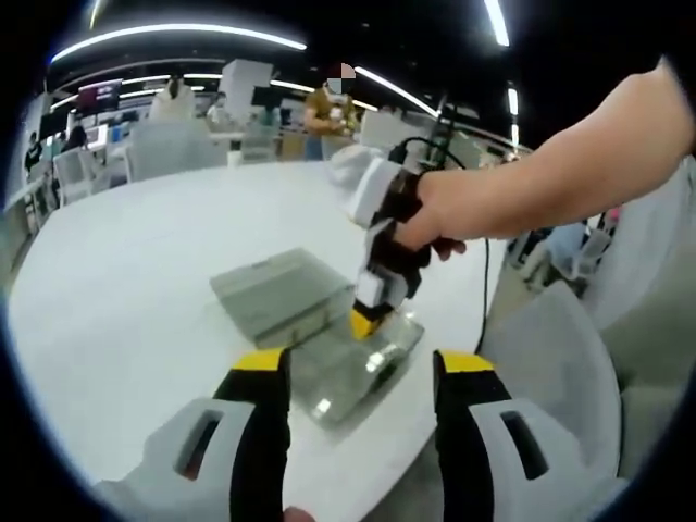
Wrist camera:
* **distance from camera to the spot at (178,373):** 17.2 centimetres.
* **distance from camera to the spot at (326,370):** 24.0 centimetres.
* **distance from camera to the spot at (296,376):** 22.2 centimetres.
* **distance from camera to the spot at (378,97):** 393.4 centimetres.
